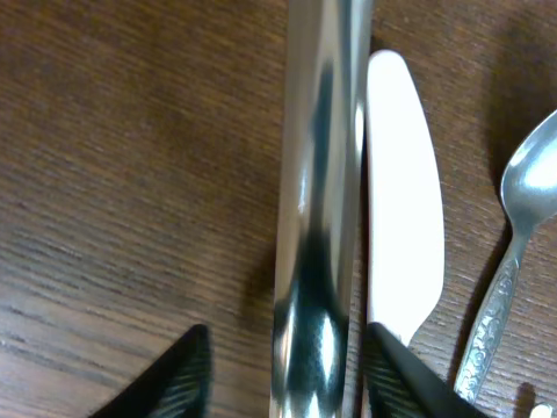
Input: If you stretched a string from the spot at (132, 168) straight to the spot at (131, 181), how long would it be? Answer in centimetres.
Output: 0.4 centimetres
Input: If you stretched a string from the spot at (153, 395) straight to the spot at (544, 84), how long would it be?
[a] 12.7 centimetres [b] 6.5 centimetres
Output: [a]
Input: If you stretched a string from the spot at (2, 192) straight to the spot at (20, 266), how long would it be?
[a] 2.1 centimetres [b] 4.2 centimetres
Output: [a]
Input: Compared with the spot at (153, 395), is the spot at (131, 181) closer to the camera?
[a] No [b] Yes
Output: [a]
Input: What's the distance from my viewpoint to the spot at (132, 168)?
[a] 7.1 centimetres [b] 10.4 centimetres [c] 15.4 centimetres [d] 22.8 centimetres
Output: [b]
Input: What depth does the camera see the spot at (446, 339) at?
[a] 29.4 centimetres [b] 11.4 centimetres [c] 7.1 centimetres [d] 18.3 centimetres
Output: [b]
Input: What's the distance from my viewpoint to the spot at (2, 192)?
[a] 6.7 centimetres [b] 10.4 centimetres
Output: [b]
